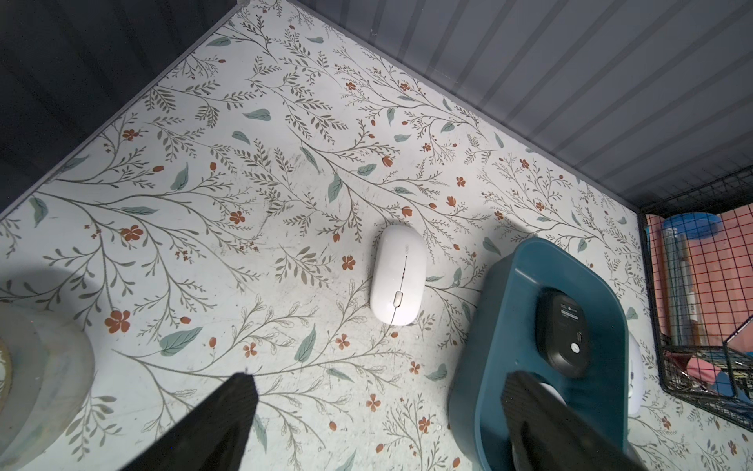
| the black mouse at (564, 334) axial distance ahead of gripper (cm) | 16.9 |
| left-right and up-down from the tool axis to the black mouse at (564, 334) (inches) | 8.9 to the right, 6.1 down |
